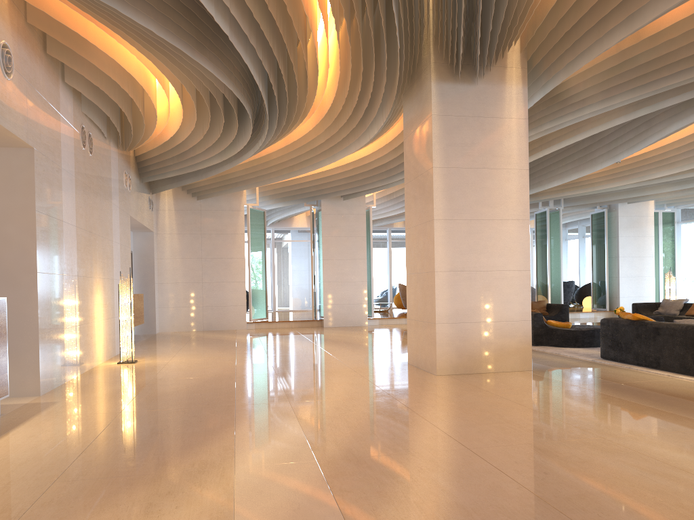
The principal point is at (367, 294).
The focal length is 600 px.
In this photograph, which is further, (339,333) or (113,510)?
(339,333)

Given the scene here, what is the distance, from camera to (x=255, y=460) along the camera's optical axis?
378 cm

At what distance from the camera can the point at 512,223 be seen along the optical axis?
7.41m

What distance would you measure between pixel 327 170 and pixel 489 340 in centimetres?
858

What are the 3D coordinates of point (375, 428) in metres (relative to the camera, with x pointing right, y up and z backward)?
(0.06, -1.02, -4.56)

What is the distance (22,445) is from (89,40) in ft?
15.5

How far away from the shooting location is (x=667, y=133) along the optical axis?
9871mm

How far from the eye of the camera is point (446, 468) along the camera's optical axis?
3537 mm

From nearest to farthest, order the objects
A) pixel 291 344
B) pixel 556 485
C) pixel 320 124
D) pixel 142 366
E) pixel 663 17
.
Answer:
pixel 556 485 < pixel 663 17 < pixel 142 366 < pixel 320 124 < pixel 291 344

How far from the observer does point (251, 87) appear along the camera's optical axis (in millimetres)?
8167

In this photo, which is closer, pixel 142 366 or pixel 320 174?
pixel 142 366

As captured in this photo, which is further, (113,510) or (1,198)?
(1,198)

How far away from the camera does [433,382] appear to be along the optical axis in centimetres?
668

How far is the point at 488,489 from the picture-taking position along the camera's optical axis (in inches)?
124

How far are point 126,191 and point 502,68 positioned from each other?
762 centimetres

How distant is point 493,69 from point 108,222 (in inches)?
256

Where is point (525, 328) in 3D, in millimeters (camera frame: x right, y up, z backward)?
(1957, -414, -7455)

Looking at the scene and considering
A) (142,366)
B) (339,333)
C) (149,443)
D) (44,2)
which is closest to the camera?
(149,443)

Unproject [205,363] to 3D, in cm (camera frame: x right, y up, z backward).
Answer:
(-240, -102, -891)

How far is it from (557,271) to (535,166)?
502 centimetres

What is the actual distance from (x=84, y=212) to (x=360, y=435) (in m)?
5.94

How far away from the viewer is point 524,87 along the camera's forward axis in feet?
24.4

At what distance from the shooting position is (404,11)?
24.6ft
